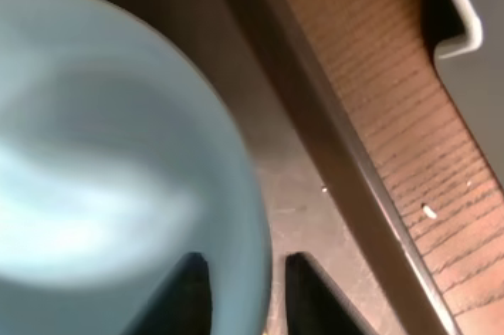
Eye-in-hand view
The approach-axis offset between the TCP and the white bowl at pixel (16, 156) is 0.04m.
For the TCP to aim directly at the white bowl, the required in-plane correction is 0.06m left and 0.00m up.
